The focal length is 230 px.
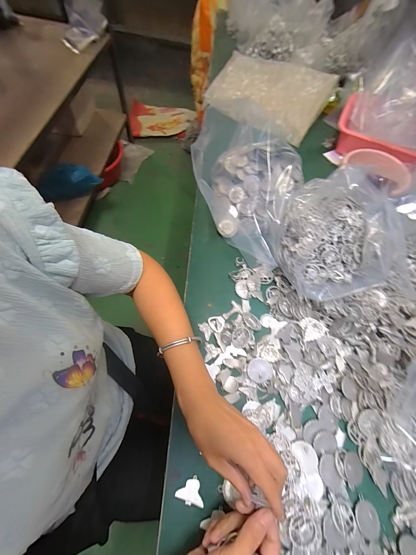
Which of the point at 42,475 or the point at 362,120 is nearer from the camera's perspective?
the point at 42,475

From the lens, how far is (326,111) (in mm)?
759

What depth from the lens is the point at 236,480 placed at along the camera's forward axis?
9.54 inches

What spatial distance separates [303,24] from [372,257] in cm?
81.3

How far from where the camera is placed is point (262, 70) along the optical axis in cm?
70.7

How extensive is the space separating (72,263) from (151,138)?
173.0cm

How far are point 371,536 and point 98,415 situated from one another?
0.39m

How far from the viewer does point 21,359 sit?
201mm

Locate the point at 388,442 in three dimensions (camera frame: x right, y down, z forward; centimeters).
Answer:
(25.9, 23.7, 33.6)

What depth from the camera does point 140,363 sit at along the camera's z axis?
0.47 m

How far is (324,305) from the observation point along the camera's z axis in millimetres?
420

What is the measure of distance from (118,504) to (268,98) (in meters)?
1.06

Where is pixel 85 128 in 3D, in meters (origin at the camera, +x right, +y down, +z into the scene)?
(-0.672, -0.822, 1.289)

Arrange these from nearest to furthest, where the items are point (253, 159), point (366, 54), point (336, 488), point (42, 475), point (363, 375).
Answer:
point (42, 475), point (336, 488), point (363, 375), point (253, 159), point (366, 54)

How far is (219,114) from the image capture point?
0.68m

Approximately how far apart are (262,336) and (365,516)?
0.856 ft

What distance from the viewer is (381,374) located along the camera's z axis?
381mm

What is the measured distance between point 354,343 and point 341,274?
0.402 ft

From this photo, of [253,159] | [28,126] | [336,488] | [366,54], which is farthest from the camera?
[28,126]

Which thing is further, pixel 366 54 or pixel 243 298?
pixel 366 54

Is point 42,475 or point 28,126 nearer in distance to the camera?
point 42,475

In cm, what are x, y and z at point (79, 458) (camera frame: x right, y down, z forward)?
(-14.4, 20.2, 26.2)

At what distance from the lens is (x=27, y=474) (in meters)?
0.19
